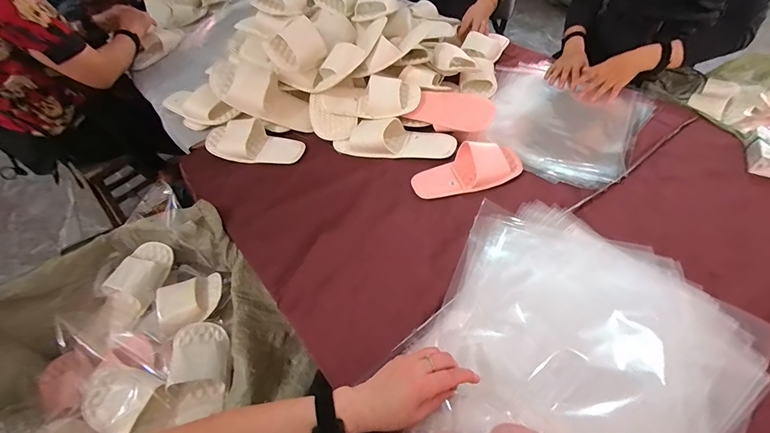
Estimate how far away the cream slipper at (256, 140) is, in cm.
82.3
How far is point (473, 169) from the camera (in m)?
0.702
